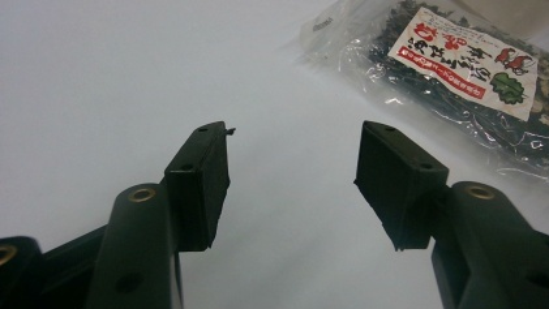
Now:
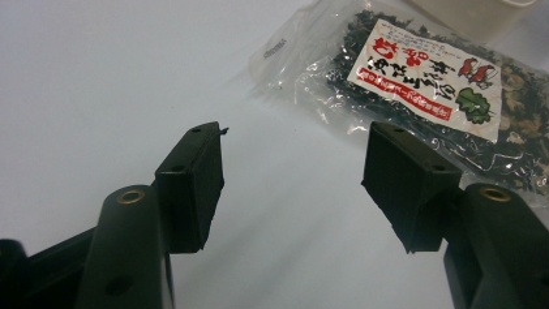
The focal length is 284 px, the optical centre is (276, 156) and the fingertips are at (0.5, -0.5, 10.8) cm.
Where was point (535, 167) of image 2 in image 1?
out of view
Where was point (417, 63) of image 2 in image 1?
[456, 47]
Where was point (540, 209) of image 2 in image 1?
out of view
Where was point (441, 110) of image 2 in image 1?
[475, 89]
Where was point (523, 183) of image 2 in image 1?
out of view
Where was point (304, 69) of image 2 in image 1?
[349, 42]
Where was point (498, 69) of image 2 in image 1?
[536, 60]
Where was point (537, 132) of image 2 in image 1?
out of view
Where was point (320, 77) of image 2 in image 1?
[363, 50]
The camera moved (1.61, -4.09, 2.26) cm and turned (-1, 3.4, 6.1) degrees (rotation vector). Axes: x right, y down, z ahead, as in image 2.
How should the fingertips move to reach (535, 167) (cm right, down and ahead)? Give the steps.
Same point in image 1: out of view, so can't triangulate
Depth by eye ~ 20.6 cm
Right of the camera ~ 19.0 cm
Down from the camera ~ 0.8 cm
Offset = (right, down, depth) - fingertips = (19.0, 0.8, 20.6) - (0.5, -0.5, 10.8) = (18.5, 1.3, 9.8) cm
If I closed now, would that point be between the fingertips? no
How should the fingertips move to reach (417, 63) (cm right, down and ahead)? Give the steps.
Same point in image 1: (456, 47)
Lens distortion: small
Corrected for the turn = (456, 47) rotated by (1, -3.4, -6.1) degrees = (422, 28)
Disparity in y = 28 - 63 = -35 px
Pixels from centre = 28 - 156 = -128 px
Depth = (focal length * move down - pixels from centre * move ahead) / disparity = (284 * (-4.09) - (-128) * 2.26) / (-35) = (-1161.56 - (-289.28)) / (-35) = -872.28 / (-35) = 24.9 cm
Right of the camera ~ 12.5 cm
Down from the camera ~ -8.3 cm
Offset = (right, down, depth) - fingertips = (12.5, -8.3, 24.9) - (0.5, -0.5, 10.8) = (12.0, -7.8, 14.1) cm
If I closed now, would that point be between the fingertips? no
